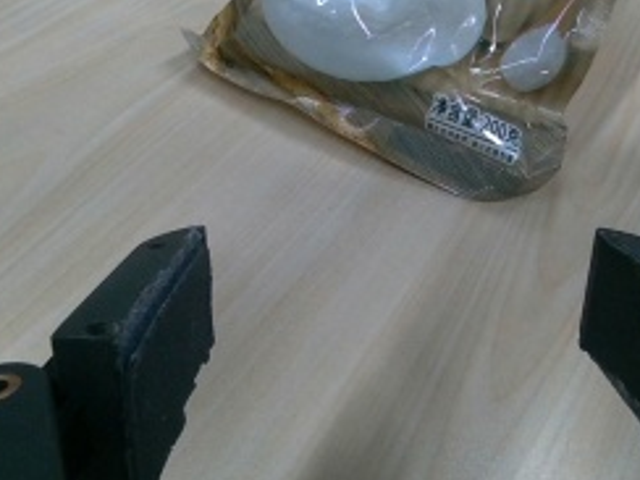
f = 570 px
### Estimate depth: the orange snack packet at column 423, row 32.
19.8 cm

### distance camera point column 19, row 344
16.3 cm

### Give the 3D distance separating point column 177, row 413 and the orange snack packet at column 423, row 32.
16.0 cm

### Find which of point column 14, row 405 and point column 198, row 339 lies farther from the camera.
point column 198, row 339

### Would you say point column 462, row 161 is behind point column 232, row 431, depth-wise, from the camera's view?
yes

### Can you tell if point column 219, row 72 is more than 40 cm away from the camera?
no

